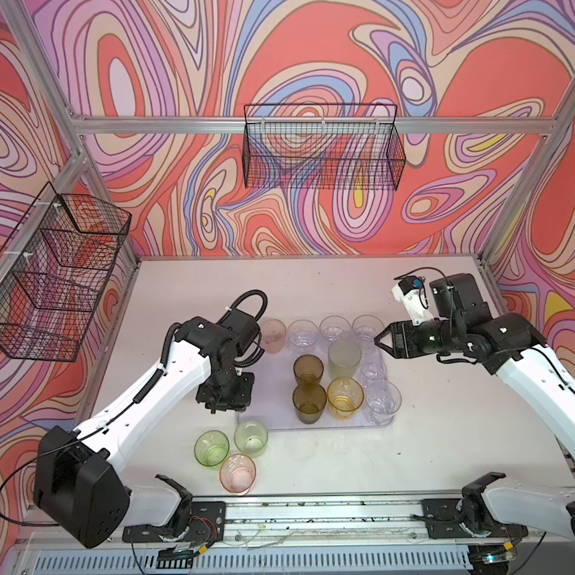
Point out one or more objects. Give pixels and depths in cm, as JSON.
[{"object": "yellow glass", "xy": [345, 396], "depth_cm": 90.6}, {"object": "green glass", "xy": [212, 447], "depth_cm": 83.8}, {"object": "clear glass", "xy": [383, 400], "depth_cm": 92.2}, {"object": "clear glass", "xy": [364, 328], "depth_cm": 98.6}, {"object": "pink glass", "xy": [237, 474], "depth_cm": 81.0}, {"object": "clear glass", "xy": [302, 335], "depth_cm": 99.3}]
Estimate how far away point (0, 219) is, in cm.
71.1
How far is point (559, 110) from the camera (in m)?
0.888
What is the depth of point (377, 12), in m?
0.769
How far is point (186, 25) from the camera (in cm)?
78.0
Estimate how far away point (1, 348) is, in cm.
66.9
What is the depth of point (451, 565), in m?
0.713
